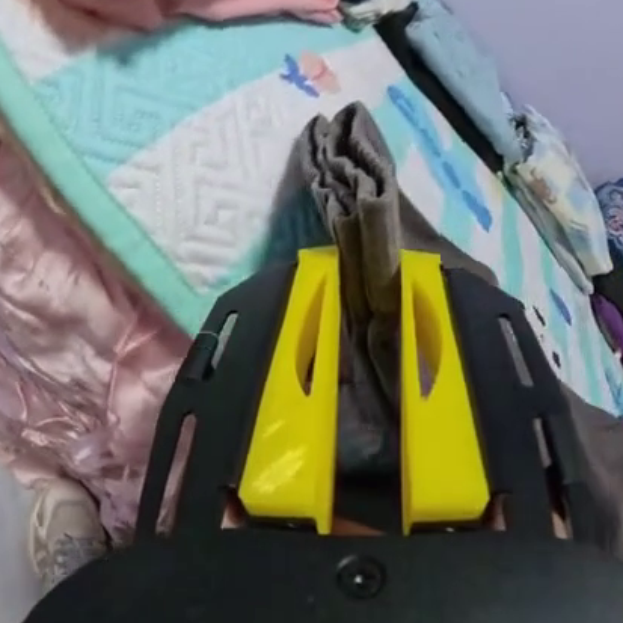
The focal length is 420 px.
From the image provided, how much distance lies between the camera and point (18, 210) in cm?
26.8

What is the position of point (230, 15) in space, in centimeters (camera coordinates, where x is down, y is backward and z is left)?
(-26.8, -32.9, 8.5)

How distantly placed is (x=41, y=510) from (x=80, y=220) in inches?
27.48

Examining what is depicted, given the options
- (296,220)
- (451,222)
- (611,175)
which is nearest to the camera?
(296,220)

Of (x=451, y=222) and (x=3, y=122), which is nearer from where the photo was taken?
(x=3, y=122)

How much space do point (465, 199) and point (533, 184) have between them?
360 millimetres

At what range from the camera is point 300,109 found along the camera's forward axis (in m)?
0.39

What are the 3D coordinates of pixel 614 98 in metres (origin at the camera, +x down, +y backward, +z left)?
(-1.080, -1.645, -1.574)

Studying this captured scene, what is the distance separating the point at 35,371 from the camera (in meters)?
0.38

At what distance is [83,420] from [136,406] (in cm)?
14.0

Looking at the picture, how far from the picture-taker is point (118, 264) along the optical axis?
10.29 inches

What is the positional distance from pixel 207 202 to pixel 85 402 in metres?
0.25

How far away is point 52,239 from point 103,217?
6.4 centimetres

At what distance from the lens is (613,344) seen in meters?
1.11

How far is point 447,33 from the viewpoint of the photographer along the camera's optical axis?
84.9 cm

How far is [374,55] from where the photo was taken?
0.67 metres

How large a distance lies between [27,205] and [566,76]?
234.5cm

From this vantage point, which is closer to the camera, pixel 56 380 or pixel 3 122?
pixel 3 122

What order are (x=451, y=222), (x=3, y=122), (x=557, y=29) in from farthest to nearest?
1. (x=557, y=29)
2. (x=451, y=222)
3. (x=3, y=122)

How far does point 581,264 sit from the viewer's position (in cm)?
103.3

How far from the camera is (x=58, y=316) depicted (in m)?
0.31

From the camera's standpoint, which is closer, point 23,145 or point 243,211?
point 23,145

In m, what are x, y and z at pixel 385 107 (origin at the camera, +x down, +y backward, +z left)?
(-0.310, -0.590, -0.108)
